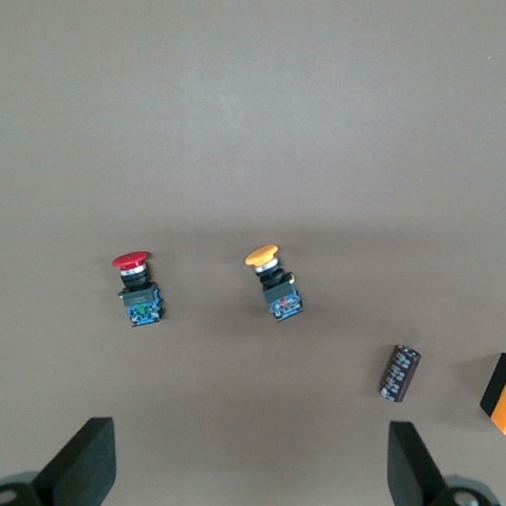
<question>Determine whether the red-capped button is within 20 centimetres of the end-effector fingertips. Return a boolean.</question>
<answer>False</answer>
